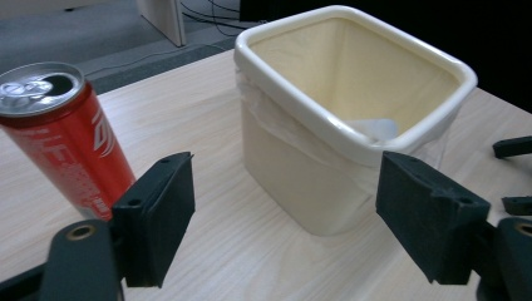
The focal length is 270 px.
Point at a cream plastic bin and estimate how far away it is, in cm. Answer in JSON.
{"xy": [335, 72], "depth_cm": 32.4}
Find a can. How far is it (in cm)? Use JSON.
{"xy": [54, 122], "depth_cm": 16.3}
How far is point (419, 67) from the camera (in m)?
0.255
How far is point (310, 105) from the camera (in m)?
0.175
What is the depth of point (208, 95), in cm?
40.4
